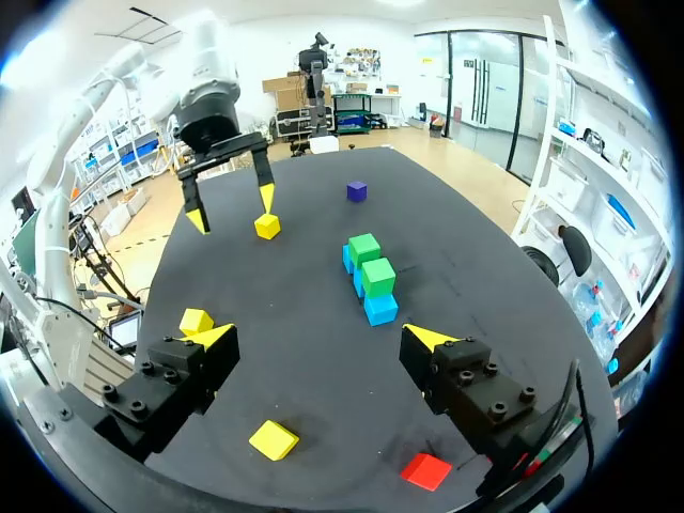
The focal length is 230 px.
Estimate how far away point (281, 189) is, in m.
0.520
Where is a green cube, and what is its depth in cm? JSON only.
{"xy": [378, 278], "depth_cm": 22.7}
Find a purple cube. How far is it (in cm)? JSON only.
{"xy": [357, 189], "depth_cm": 43.7}
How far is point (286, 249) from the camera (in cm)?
35.9
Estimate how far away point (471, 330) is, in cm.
22.6
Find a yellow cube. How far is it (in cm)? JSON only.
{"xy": [271, 438], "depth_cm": 13.5}
